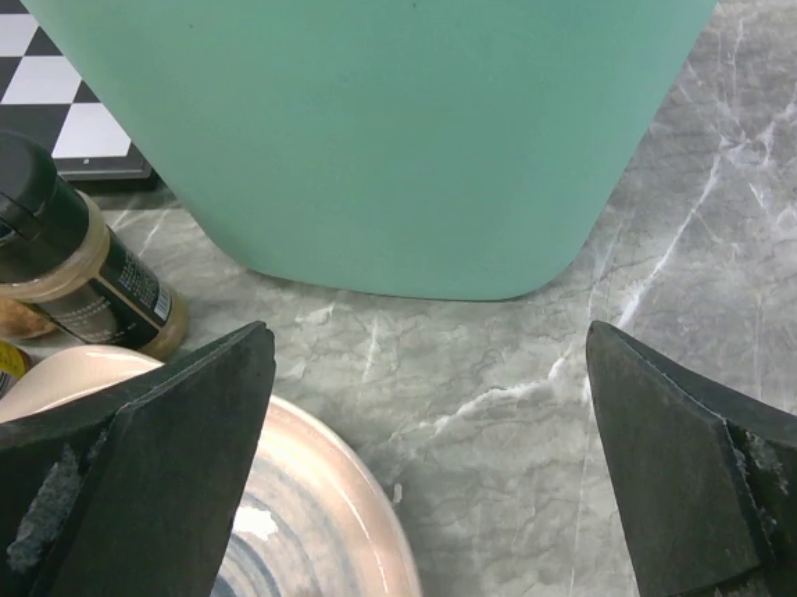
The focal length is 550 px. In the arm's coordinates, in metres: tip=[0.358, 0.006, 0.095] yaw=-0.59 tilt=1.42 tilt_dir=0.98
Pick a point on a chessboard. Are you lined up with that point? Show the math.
Chessboard: at (45, 103)
Where the gripper would land, going straight down: (437, 421)
Offset right in the picture ≈ -0.203 m
Offset up in the picture ≈ 0.153 m
Picture right, in the arm's axes = (cos(yaw), sin(yaw)) = (cos(-0.59), sin(-0.59)) = (0.831, -0.556)
Picture up, in the arm's axes = (-sin(yaw), cos(yaw)) = (0.556, 0.831)
Move = offset right × picture right + offset up × picture up = -0.203 × (0.831, -0.556) + 0.153 × (0.556, 0.831) = (-0.084, 0.240) m
Goal = tip + move = (0.358, 0.006) + (-0.084, 0.240) = (0.274, 0.246) m
Distance to move = √((-0.084)² + 0.240²) = 0.254 m
Lined up (within 0.02 m)? 0.254 ≥ 0.02, so no
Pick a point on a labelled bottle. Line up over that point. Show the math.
Labelled bottle: at (64, 264)
Where the gripper would land, going straight down: (437, 421)
Offset right in the picture ≈ -0.112 m
Offset up in the picture ≈ 0.024 m
Picture right, in the arm's axes = (cos(yaw), sin(yaw)) = (cos(-0.59), sin(-0.59)) = (0.831, -0.556)
Picture up, in the arm's axes = (-sin(yaw), cos(yaw)) = (0.556, 0.831)
Move = offset right × picture right + offset up × picture up = -0.112 × (0.831, -0.556) + 0.024 × (0.556, 0.831) = (-0.080, 0.082) m
Goal = tip + move = (0.358, 0.006) + (-0.080, 0.082) = (0.278, 0.088) m
Distance to move = √((-0.080)² + 0.082²) = 0.115 m
Already lined up (within 0.02 m)? 0.115 ≥ 0.02, so no
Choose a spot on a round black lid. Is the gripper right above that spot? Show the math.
Round black lid: at (42, 218)
Where the gripper would land, going straight down: (437, 421)
Offset right in the picture ≈ -0.108 m
Offset up in the picture ≈ 0.027 m
Picture right, in the arm's axes = (cos(yaw), sin(yaw)) = (cos(-0.59), sin(-0.59)) = (0.831, -0.556)
Picture up, in the arm's axes = (-sin(yaw), cos(yaw)) = (0.556, 0.831)
Move = offset right × picture right + offset up × picture up = -0.108 × (0.831, -0.556) + 0.027 × (0.556, 0.831) = (-0.075, 0.082) m
Goal = tip + move = (0.358, 0.006) + (-0.075, 0.082) = (0.283, 0.088) m
Distance to move = √((-0.075)² + 0.082²) = 0.111 m
Lined up (within 0.02 m)? 0.111 ≥ 0.02, so no
